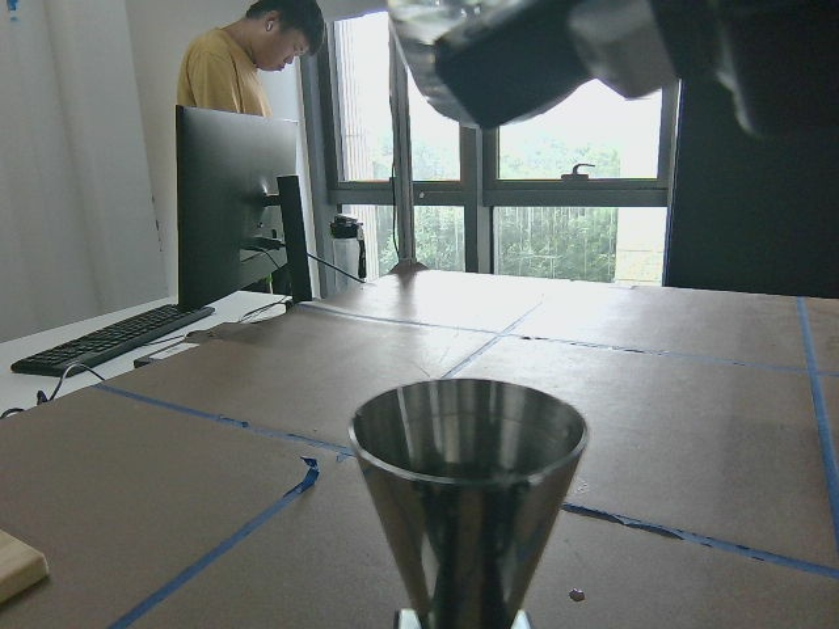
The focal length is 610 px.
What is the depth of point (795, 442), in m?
0.570
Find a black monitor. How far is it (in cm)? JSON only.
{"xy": [240, 212], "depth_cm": 110.2}
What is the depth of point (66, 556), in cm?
44.4
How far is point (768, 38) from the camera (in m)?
0.109
